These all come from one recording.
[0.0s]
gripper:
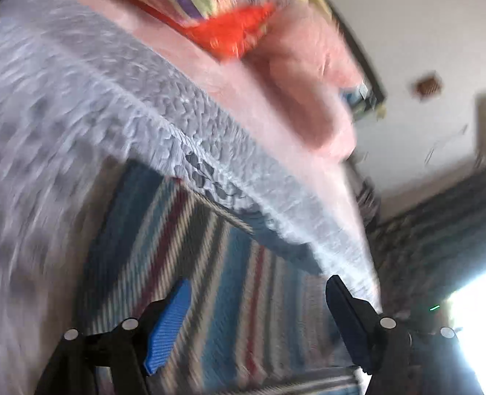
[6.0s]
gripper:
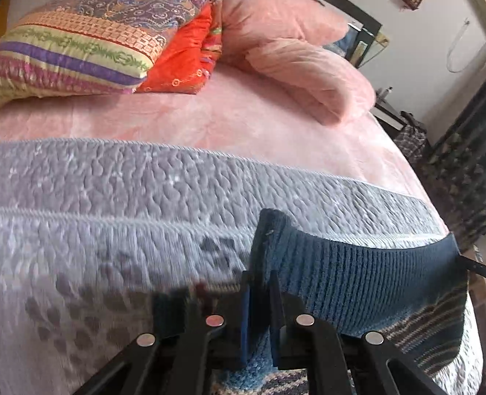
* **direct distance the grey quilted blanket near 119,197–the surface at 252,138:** 11 inches
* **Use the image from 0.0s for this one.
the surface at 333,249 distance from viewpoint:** 20 inches
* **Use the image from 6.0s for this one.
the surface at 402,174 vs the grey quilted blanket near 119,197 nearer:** the grey quilted blanket near 119,197
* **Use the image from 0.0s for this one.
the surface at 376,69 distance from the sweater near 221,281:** 72 inches
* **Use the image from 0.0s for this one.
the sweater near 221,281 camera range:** 7 inches
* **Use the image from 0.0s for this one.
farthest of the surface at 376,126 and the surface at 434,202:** the surface at 434,202
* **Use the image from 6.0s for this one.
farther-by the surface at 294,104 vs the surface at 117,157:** 13 inches
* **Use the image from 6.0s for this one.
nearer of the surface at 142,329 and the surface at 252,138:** the surface at 142,329
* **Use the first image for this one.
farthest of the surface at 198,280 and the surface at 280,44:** the surface at 280,44
